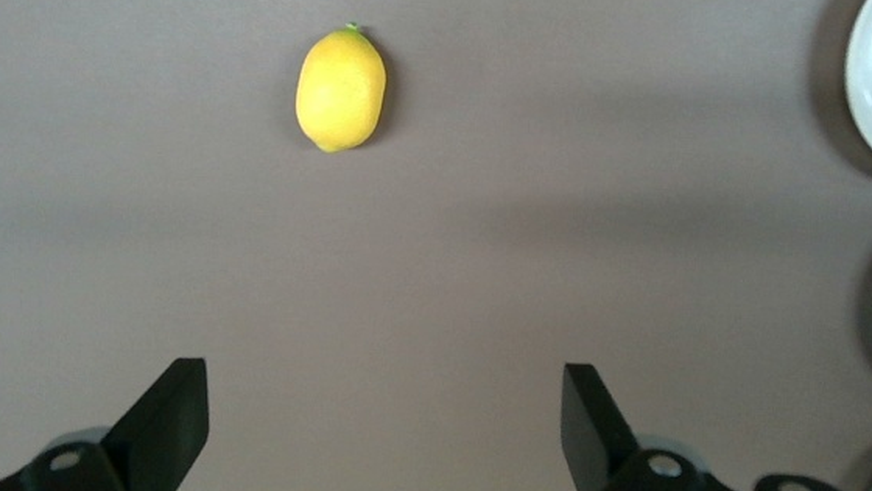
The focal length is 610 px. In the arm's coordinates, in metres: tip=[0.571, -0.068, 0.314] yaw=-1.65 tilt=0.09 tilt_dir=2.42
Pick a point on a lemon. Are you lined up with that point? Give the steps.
Lemon: pixel (341, 83)
Where the gripper would land: (432, 178)
Offset right in the image ≈ -0.058 m
Offset up in the image ≈ 0.078 m
Image right, in the arm's axes = (cos(yaw), sin(yaw)) = (cos(-1.65), sin(-1.65)) = (-0.079, -0.997)
Image up, in the arm's axes = (-sin(yaw), cos(yaw)) = (0.997, -0.079)
Move = offset right × image right + offset up × image up = -0.058 × (-0.079, -0.997) + 0.078 × (0.997, -0.079) = (0.082, 0.052) m
New position = tip + move = (0.571, -0.068) + (0.082, 0.052) = (0.653, -0.016) m
Length of the move = √(0.082² + 0.052²) = 0.097 m
Lined up (within 0.02 m)? 0.097 ≥ 0.02, so no
